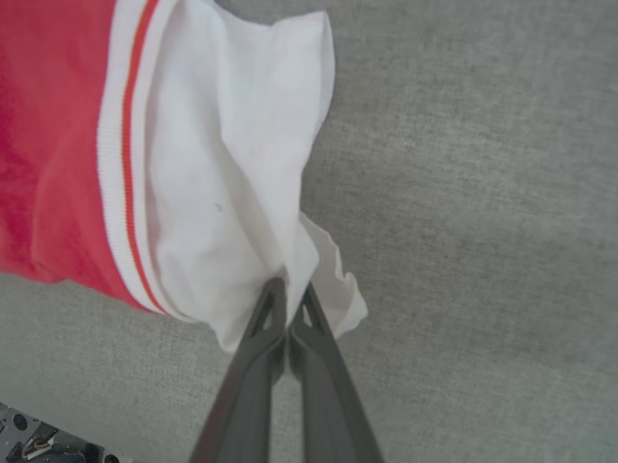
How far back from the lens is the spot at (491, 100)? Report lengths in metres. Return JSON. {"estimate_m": 0.113}
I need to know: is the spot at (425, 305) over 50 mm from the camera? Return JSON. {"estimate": true}
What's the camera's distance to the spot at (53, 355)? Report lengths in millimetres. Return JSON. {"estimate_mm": 151}
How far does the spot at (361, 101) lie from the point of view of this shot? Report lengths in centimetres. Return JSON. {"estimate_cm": 11.7}
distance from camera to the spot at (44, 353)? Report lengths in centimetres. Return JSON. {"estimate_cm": 15.2}
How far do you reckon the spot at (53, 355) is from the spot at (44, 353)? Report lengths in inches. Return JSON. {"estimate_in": 0.3}
